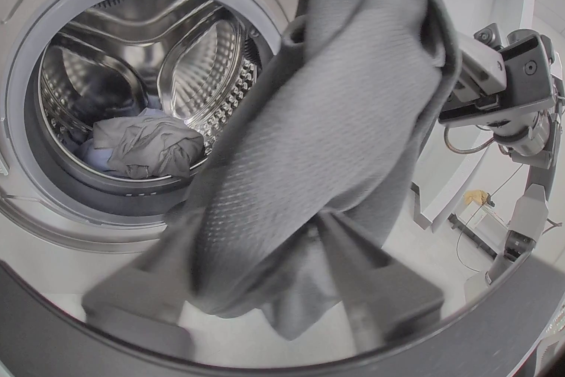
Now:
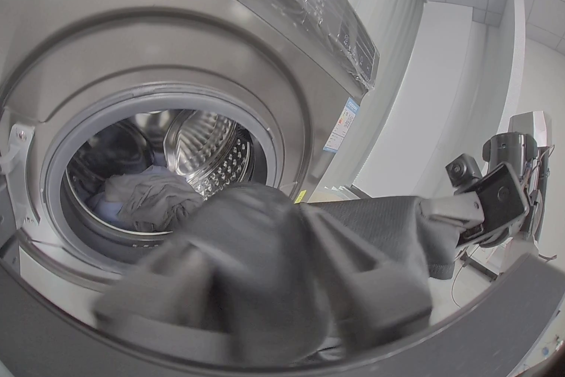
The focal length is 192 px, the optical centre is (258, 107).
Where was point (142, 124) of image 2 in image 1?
[133, 62]
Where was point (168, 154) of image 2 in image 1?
[163, 95]
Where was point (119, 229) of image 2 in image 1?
[108, 176]
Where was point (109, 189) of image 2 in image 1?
[98, 135]
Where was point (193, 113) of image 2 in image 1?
[190, 46]
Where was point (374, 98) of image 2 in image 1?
hidden
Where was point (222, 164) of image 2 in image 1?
[223, 106]
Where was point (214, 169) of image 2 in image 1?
[213, 112]
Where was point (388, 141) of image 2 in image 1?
hidden
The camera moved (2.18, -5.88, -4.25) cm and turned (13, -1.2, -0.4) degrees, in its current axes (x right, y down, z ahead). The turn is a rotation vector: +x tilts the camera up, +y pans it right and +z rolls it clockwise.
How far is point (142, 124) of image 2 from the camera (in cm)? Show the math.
Match in image 1: (133, 62)
Lens distortion: too large to triangulate
Estimated depth ≈ 42.9 cm
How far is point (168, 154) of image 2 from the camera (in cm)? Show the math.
Match in image 1: (163, 95)
Lens distortion: too large to triangulate
Estimated depth ≈ 48.9 cm
